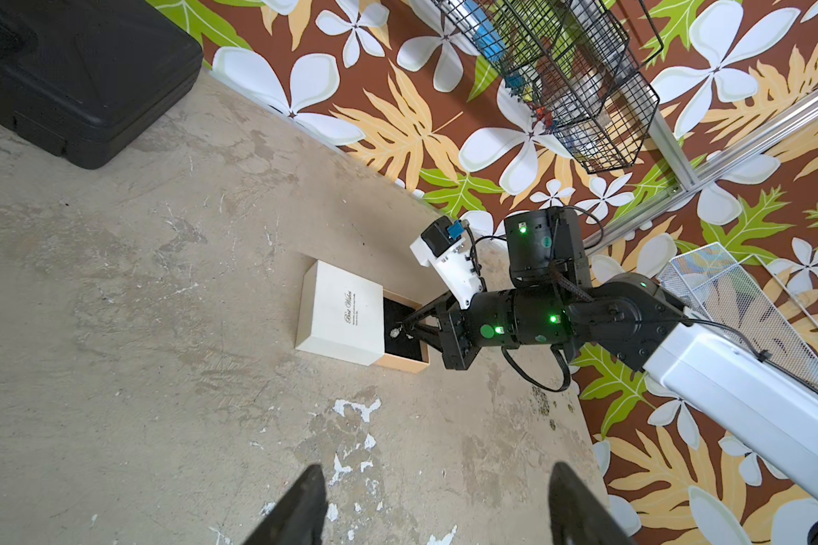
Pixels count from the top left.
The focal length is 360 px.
the black case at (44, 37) distance from lens (mm) = 291
the black case alignment move from the gripper's centerline (mm; positive means right and down) = [-319, -118]
